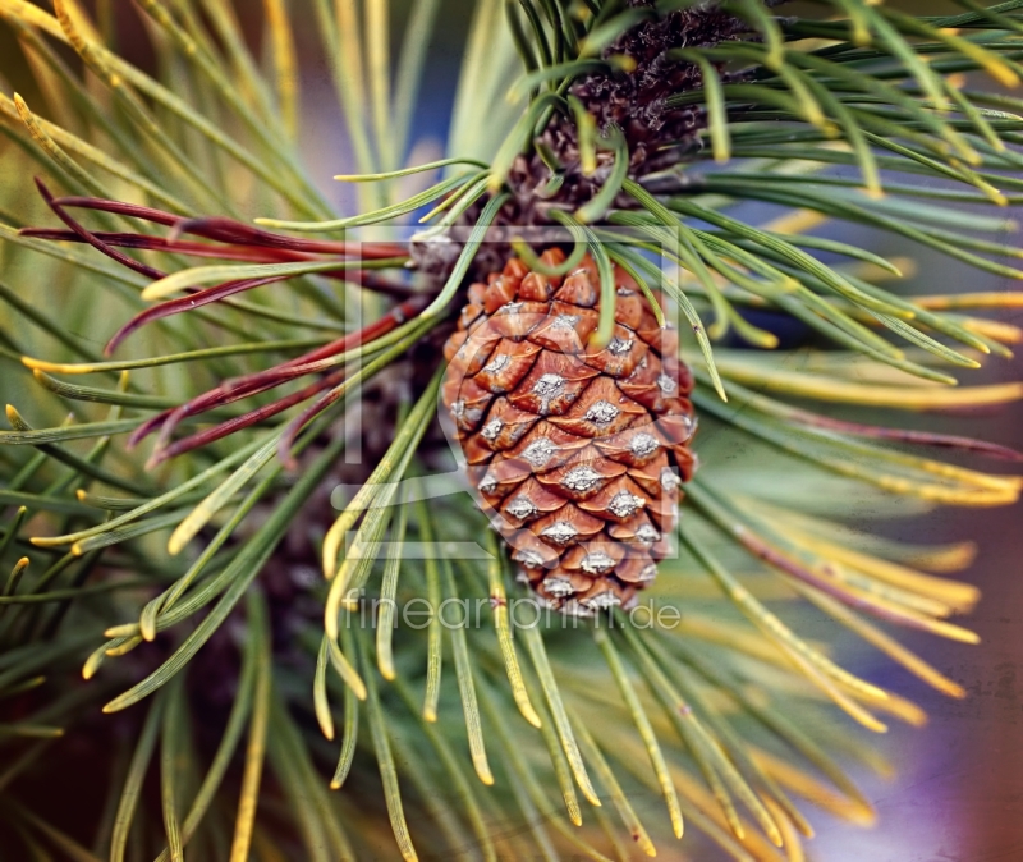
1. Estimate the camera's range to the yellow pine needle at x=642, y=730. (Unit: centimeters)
12.9
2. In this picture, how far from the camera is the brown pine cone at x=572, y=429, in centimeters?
12.3
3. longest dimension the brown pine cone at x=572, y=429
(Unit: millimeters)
42
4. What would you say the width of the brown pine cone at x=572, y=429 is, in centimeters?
2.7
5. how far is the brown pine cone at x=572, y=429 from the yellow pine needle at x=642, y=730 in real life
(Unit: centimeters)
3.8
